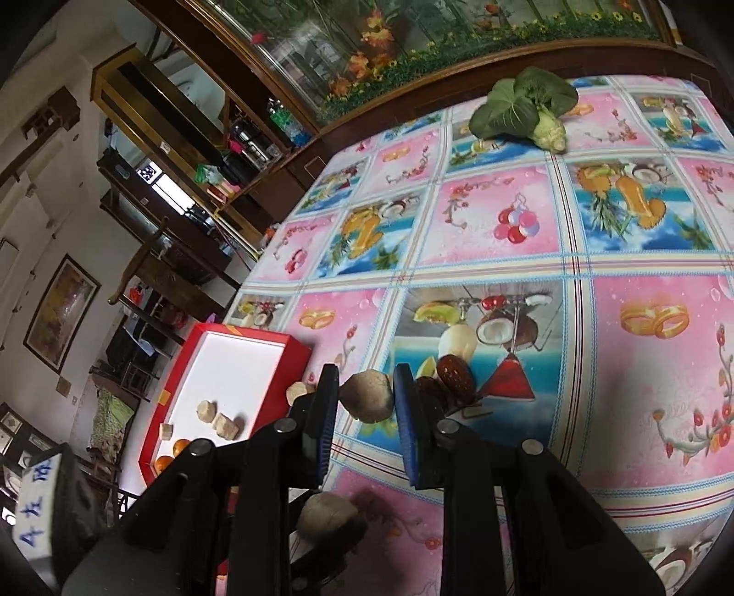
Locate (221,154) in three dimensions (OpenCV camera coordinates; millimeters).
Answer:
(-1088, -1136, 1751)

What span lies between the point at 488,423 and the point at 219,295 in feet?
11.108

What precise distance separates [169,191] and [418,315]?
498.4 centimetres

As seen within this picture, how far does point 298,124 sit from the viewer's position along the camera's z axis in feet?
4.000

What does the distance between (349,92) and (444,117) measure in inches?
38.22

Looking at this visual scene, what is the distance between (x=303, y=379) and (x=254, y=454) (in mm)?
184

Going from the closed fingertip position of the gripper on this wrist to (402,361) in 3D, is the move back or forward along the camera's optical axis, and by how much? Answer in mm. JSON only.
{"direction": "forward", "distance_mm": 67}

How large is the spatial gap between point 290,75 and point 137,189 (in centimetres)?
296.2

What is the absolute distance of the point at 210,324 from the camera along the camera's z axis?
1.184 ft

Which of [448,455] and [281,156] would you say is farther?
[281,156]

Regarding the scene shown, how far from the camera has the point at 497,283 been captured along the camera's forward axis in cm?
18.3

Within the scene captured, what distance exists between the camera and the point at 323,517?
107mm

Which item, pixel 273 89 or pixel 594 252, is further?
pixel 273 89

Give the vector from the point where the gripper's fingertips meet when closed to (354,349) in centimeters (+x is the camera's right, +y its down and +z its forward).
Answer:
(-0.9, 0.2, 10.1)

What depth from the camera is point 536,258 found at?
0.571 ft

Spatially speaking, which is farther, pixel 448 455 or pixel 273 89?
pixel 273 89

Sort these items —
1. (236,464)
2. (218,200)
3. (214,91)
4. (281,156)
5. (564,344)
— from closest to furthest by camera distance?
(236,464) → (564,344) → (281,156) → (218,200) → (214,91)

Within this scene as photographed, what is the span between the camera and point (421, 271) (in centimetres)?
23.6

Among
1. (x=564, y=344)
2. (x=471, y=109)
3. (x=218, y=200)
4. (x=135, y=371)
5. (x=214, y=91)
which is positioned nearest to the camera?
(x=564, y=344)

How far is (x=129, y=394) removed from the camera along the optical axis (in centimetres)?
287.4

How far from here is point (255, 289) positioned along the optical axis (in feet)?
1.320

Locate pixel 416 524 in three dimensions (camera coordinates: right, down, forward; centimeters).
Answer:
(2.9, 12.5, 12.0)

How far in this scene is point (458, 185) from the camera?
0.277 m

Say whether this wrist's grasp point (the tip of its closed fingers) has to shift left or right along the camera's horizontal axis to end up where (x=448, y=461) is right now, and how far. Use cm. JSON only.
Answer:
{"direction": "right", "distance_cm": 2.3}

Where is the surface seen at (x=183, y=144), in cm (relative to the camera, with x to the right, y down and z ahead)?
(-133.7, -116.9, 153.2)

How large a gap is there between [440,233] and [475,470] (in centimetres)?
22.3

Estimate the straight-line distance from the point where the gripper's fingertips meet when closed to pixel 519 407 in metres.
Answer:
0.087
